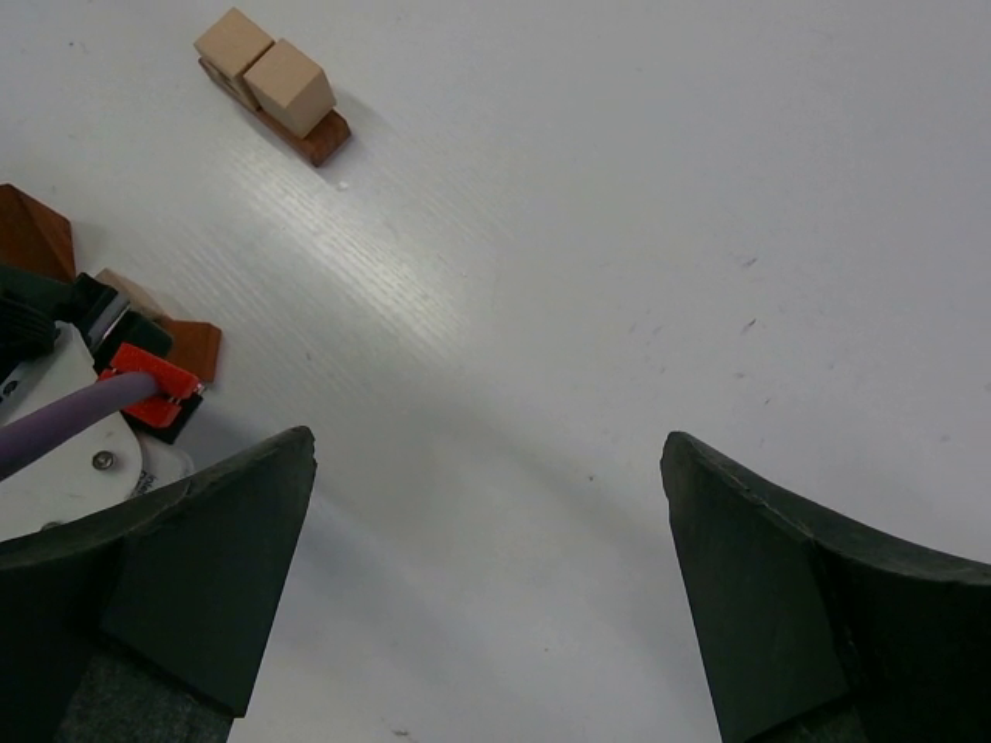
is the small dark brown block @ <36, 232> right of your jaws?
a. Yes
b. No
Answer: b.
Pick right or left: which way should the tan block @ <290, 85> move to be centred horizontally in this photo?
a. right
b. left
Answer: a.
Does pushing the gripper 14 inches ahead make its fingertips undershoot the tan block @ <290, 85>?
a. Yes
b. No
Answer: b.
